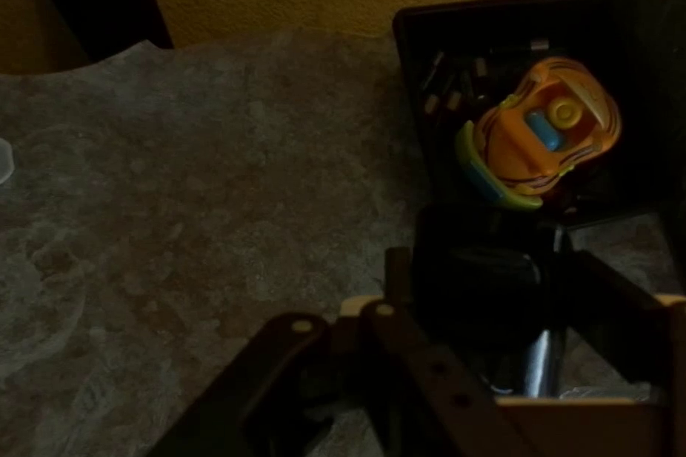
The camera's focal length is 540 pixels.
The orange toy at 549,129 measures 5.9 cm across.
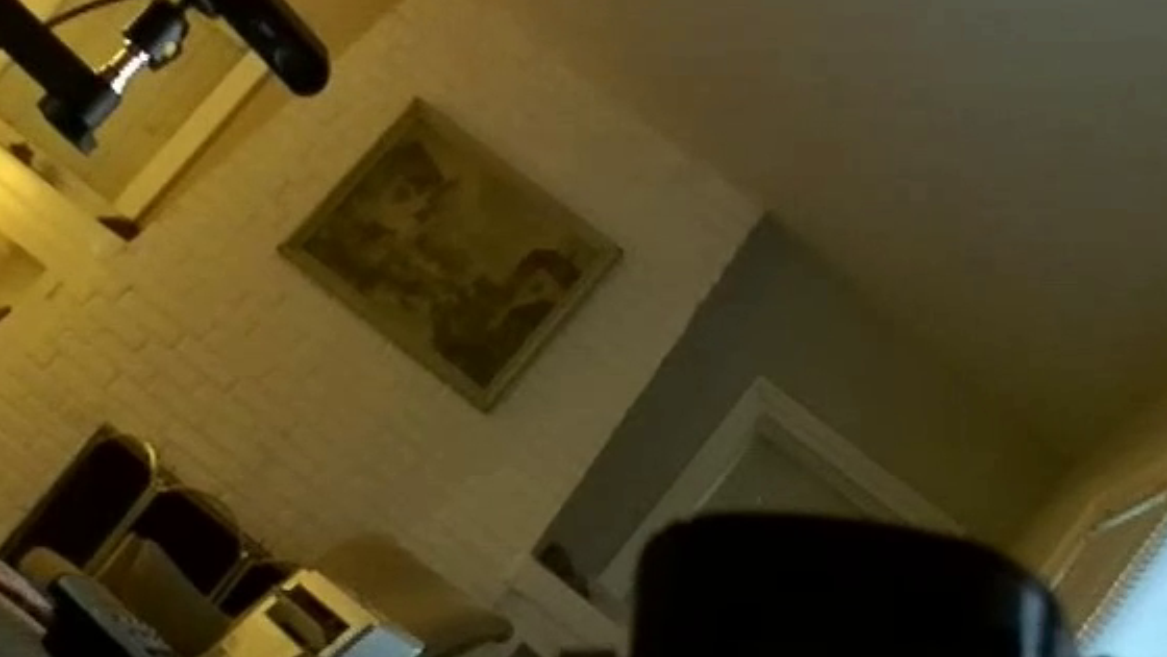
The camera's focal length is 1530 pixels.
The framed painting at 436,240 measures 68.8 cm across.
